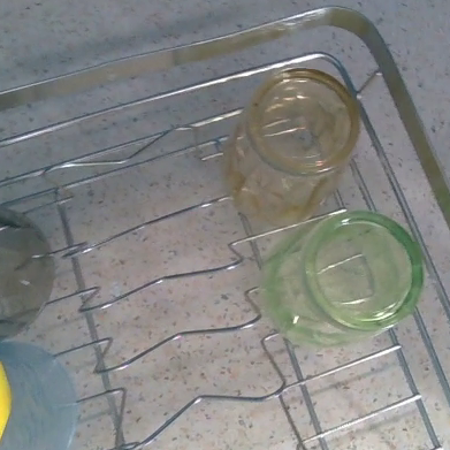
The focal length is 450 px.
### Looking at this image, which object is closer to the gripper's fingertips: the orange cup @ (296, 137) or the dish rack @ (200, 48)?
orange cup

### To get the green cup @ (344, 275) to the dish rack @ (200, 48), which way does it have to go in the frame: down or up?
up

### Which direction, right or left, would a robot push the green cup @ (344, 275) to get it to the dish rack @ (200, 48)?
left

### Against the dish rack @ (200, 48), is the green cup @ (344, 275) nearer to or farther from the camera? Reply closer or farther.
closer

